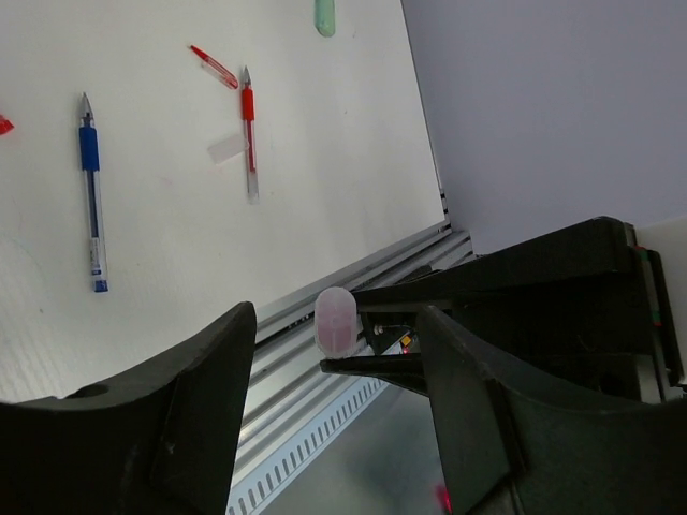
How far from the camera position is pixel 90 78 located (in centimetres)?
29.3

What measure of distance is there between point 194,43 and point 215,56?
2.1 cm

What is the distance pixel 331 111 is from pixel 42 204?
1.118ft

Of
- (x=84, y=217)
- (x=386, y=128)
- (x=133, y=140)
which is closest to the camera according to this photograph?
(x=84, y=217)

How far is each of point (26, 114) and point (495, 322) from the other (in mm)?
303

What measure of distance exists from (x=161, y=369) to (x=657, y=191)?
77.8cm

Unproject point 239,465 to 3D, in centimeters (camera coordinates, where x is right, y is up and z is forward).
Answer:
(-9.2, -17.8, 36.3)

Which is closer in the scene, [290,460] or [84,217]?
[84,217]

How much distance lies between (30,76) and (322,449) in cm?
40.9

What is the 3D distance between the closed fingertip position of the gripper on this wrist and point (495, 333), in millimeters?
78

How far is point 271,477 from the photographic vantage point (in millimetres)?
390

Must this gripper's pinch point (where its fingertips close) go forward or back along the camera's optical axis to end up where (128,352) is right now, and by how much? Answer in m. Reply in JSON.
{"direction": "forward", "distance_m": 0.149}

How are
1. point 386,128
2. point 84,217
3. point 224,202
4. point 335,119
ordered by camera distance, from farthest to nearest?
1. point 386,128
2. point 335,119
3. point 224,202
4. point 84,217

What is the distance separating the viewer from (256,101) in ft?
1.368

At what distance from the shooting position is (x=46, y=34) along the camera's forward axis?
0.897ft

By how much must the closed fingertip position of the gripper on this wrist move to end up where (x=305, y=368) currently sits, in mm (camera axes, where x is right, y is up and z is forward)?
(-40, -94, 291)

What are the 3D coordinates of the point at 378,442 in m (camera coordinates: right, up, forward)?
(0.042, -0.230, 0.529)

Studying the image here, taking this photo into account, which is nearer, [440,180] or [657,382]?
[657,382]

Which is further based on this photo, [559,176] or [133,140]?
[559,176]

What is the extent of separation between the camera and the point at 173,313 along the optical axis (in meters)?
0.328

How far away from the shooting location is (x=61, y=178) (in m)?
0.273

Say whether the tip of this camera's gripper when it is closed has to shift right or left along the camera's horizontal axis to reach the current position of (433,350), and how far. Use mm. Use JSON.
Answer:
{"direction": "right", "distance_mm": 29}

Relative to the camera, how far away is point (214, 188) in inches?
14.49

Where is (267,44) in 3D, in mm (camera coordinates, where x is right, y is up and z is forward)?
(-81, 228, 437)

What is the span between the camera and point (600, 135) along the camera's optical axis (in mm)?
669

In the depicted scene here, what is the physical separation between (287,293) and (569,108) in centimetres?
57.5

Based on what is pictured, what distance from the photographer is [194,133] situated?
357 mm
